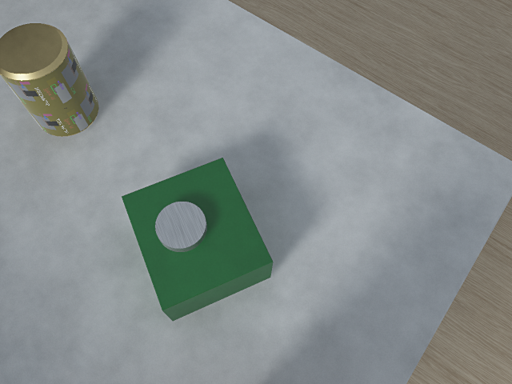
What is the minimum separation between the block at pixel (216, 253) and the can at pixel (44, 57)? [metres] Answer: 0.131
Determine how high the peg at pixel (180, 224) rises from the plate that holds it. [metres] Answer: 0.011
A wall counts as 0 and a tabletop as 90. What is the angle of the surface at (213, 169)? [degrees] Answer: 90
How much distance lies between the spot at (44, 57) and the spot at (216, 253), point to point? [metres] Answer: 0.257
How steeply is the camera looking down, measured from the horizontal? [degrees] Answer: 65
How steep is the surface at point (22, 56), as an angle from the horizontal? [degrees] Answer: 0
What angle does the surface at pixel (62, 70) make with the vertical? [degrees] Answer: 0
